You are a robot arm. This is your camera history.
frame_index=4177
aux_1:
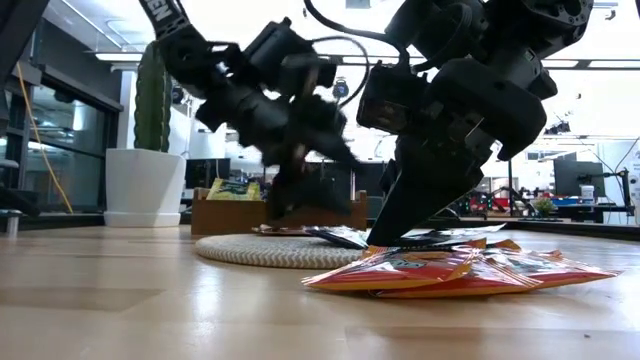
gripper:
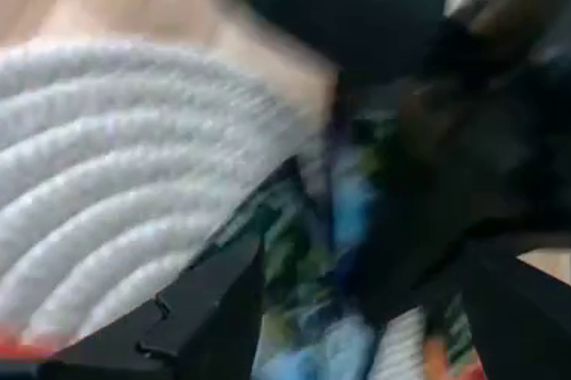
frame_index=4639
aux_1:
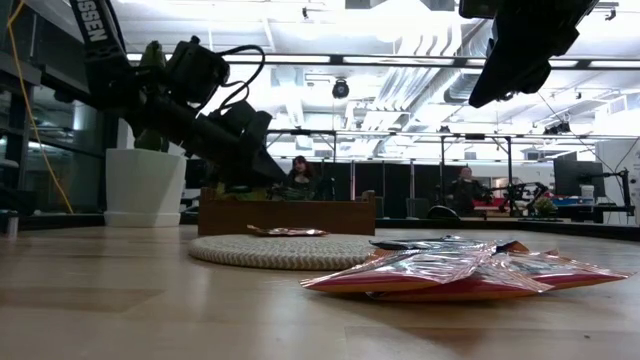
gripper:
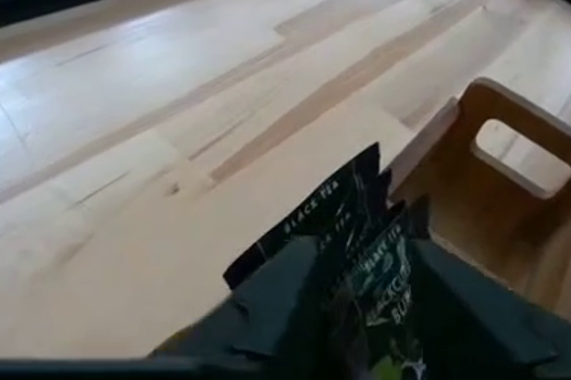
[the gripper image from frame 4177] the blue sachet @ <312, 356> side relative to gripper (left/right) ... left
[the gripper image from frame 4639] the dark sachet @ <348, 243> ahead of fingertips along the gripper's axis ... 12 millimetres
